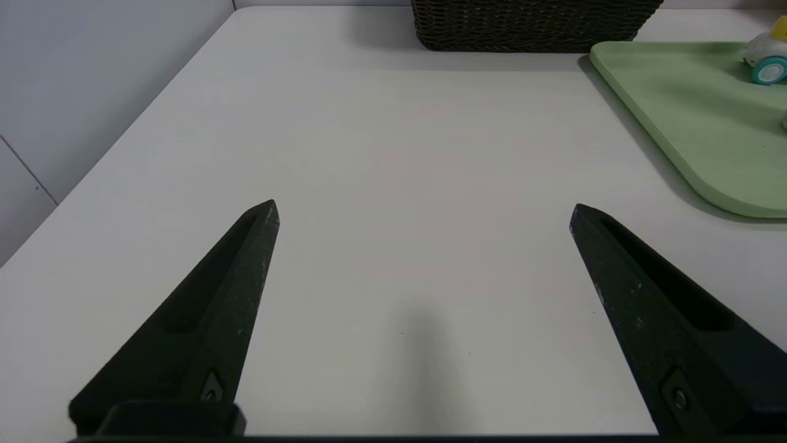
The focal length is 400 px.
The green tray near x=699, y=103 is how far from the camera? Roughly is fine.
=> 353 mm
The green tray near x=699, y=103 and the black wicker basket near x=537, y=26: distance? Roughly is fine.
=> 169 mm
